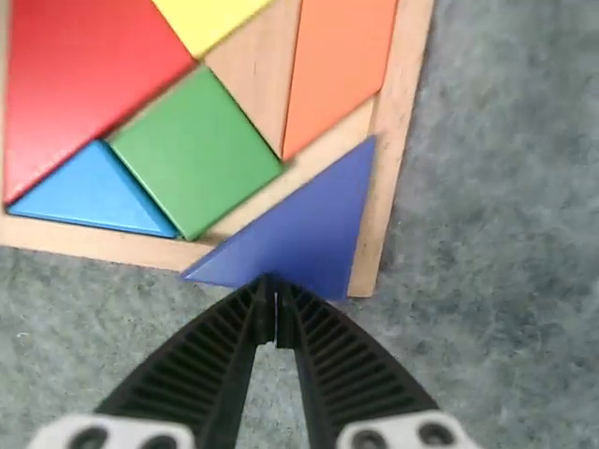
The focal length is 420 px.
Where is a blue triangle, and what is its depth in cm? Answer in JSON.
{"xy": [92, 191], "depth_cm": 12.3}
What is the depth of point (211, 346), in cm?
9.6
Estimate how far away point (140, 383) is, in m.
0.084
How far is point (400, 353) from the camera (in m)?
0.146
